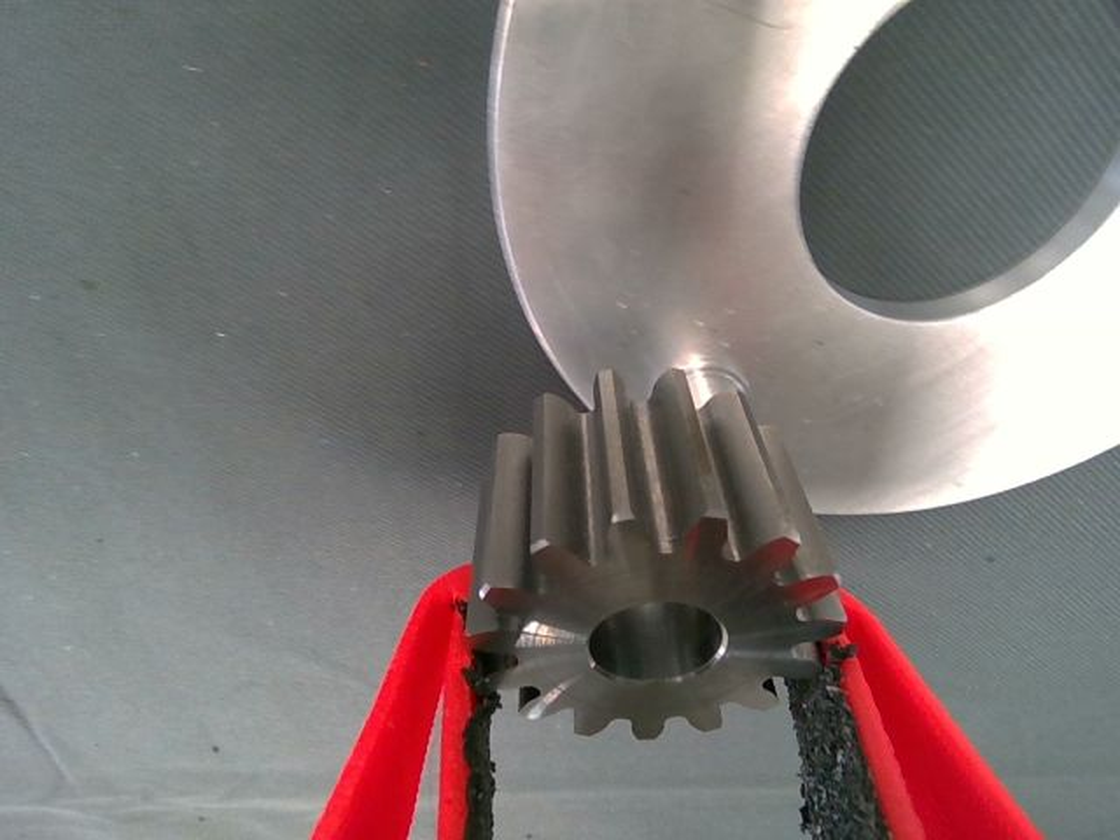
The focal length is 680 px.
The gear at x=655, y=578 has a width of 1.6 in.
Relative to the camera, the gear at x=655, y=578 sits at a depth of 2.7 in.
